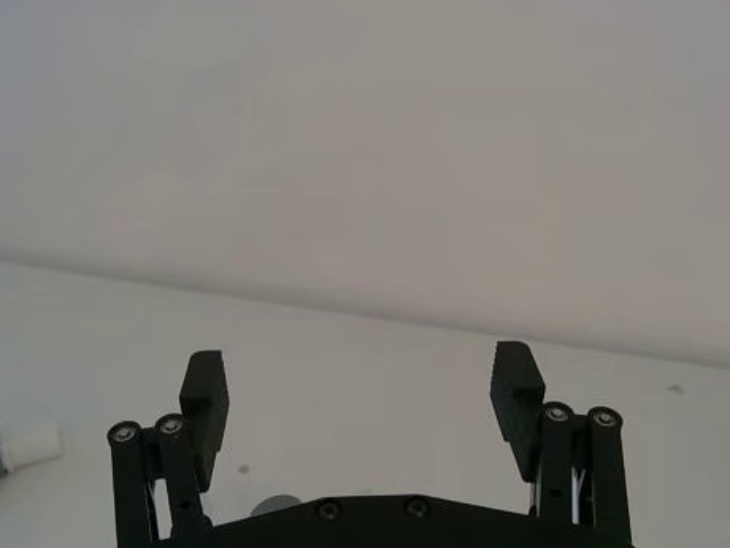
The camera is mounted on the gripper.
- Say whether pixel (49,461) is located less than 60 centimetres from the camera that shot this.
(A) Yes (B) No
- A
